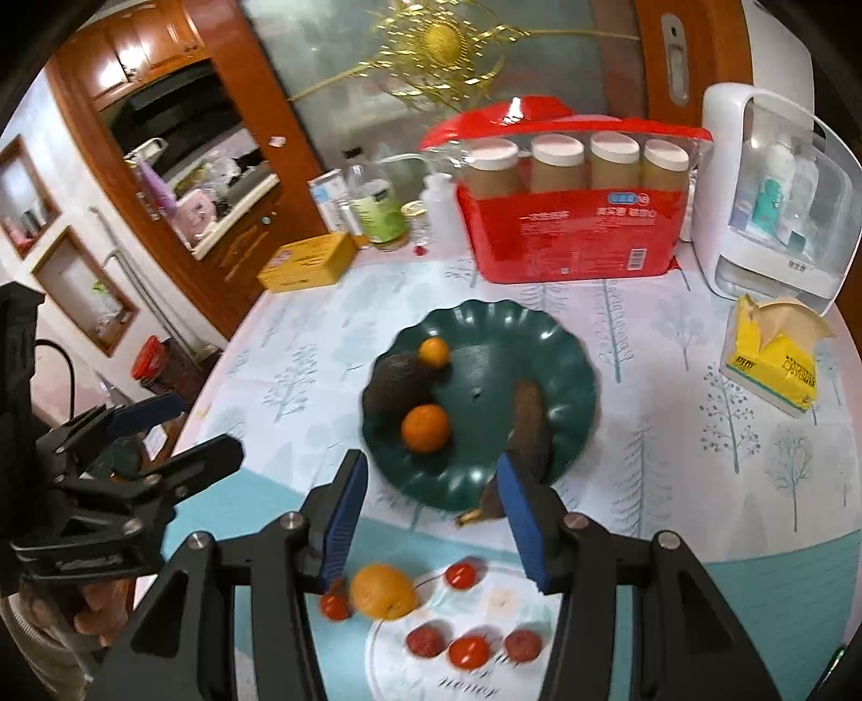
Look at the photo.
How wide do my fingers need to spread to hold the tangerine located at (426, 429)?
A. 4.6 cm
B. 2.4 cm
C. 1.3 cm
A
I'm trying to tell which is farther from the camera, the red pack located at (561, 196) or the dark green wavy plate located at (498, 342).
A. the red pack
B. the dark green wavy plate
B
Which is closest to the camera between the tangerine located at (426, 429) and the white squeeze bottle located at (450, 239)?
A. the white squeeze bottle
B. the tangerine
B
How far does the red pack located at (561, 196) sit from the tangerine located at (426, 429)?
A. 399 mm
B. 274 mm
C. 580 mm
B
